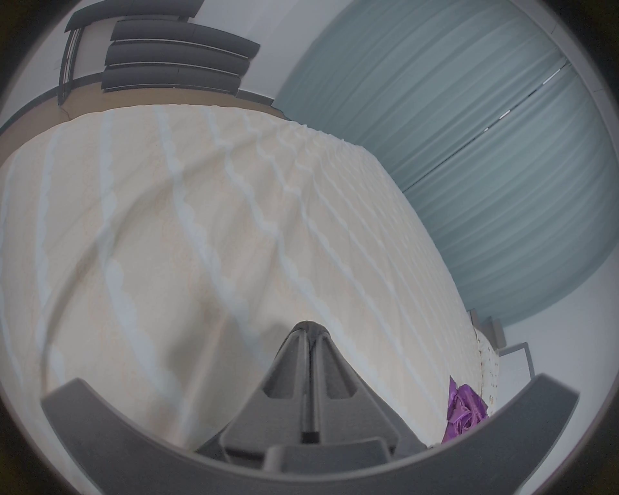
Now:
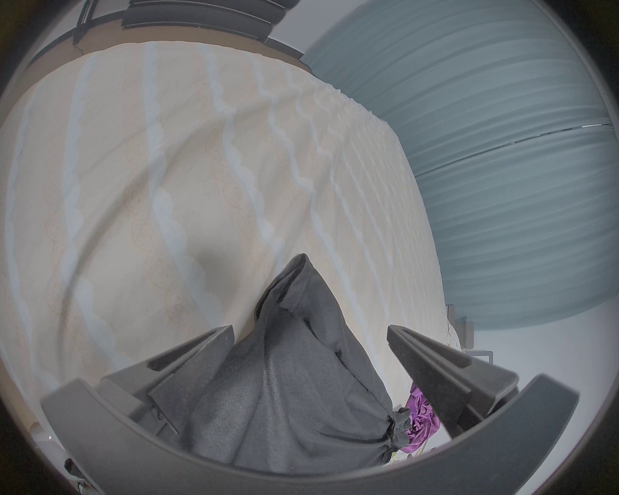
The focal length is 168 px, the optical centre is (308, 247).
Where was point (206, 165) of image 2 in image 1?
[154, 229]
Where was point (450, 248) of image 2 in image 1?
[456, 252]
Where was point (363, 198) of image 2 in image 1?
[346, 227]
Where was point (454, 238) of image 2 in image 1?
[457, 241]
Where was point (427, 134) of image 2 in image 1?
[404, 147]
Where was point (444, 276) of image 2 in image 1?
[457, 283]
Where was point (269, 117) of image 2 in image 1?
[224, 165]
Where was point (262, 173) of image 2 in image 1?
[216, 226]
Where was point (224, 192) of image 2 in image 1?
[173, 255]
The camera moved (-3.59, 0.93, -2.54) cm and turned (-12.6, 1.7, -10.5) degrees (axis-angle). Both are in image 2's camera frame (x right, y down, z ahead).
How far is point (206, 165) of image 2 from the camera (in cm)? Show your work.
In image 1: (154, 229)
Lens distortion: too large to triangulate
Depth: about 11.9 cm
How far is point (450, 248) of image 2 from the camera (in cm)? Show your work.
In image 1: (456, 252)
Lens distortion: too large to triangulate
Depth: about 115.7 cm
